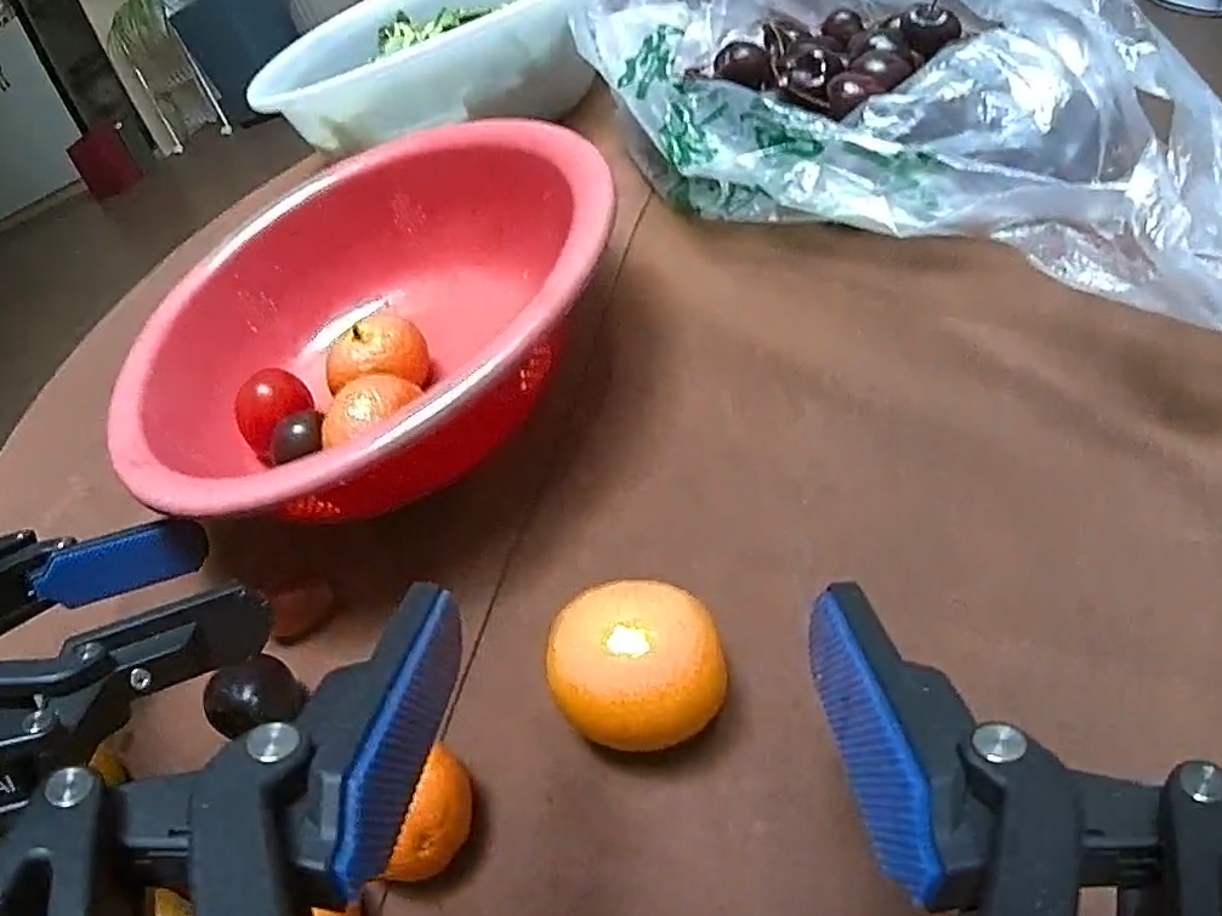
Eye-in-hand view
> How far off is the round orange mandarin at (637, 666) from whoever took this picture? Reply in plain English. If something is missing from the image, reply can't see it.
The z-distance from the camera to the round orange mandarin at (637, 666) is 14.2cm.
